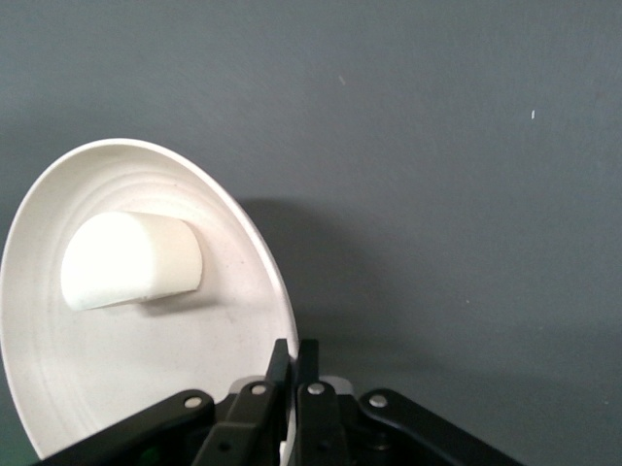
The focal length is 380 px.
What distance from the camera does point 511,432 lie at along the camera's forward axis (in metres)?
0.215

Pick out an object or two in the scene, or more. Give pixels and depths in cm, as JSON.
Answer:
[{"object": "plate", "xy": [59, 387], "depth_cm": 19.7}, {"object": "bun", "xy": [130, 260], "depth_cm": 14.8}]

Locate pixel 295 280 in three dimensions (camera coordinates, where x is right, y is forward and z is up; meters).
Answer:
(-0.011, 0.241, -0.029)

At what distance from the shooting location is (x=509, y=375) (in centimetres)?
21.3

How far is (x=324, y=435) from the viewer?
3.58 inches

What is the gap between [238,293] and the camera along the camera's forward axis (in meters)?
0.169

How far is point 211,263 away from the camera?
172mm

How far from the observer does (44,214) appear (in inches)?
7.27

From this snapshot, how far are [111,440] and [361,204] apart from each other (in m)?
0.170

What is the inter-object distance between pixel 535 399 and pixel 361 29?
0.236 metres

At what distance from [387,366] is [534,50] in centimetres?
19.6

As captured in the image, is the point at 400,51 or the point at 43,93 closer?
the point at 400,51

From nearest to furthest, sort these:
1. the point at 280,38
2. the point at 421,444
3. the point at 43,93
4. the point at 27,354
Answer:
the point at 421,444 → the point at 27,354 → the point at 280,38 → the point at 43,93

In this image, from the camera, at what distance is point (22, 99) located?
286 mm

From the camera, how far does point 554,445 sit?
0.690 feet

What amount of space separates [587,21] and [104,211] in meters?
0.264

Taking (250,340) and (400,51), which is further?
(400,51)

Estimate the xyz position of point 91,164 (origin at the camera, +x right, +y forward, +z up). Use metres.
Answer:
(-0.101, 0.170, 0.032)
